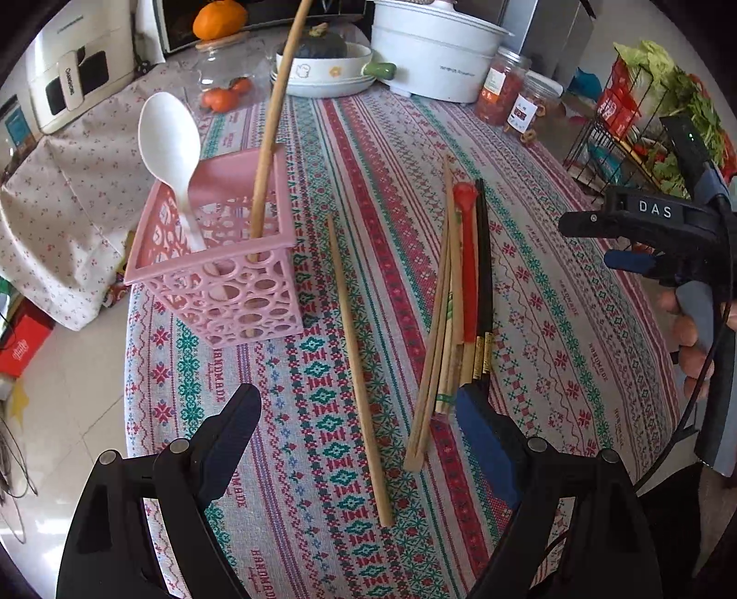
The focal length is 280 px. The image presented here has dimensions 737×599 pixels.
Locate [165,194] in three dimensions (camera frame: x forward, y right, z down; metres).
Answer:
(0.120, -0.108, -0.065)

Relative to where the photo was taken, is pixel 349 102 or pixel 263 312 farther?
pixel 349 102

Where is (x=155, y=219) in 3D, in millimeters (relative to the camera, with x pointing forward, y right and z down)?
(110, -104, -46)

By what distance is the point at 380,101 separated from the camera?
356mm

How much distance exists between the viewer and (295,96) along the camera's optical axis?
0.346 meters

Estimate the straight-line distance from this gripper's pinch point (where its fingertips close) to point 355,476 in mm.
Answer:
71

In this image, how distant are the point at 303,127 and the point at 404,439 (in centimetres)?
35.5

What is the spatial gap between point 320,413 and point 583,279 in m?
0.298

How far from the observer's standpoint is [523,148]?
0.353 metres

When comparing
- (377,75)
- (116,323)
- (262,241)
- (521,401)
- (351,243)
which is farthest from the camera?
(116,323)

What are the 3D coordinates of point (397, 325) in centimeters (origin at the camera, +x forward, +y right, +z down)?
(20.0, 2.6, 1.0)

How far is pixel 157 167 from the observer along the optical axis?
10.7cm

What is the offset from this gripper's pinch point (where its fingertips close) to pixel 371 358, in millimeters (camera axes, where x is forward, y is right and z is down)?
(58, 7, -3)

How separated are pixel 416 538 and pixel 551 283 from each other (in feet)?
0.820

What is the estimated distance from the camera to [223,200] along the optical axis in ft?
0.489

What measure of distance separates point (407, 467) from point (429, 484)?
0.064ft

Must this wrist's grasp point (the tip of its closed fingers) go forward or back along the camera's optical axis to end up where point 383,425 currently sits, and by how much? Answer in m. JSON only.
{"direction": "forward", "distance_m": 0.039}

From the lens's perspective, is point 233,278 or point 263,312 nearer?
point 233,278

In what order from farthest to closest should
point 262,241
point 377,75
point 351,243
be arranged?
point 377,75, point 351,243, point 262,241

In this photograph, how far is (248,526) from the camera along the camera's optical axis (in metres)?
0.129

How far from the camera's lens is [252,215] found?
0.456 ft

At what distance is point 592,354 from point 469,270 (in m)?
0.152

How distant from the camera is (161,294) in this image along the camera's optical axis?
0.109 m

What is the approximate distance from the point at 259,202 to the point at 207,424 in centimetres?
11.1

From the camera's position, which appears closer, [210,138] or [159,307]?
[159,307]

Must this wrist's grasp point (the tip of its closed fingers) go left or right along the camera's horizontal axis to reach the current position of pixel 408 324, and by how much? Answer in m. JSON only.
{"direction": "right", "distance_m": 0.035}

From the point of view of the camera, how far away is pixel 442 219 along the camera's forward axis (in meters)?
0.252
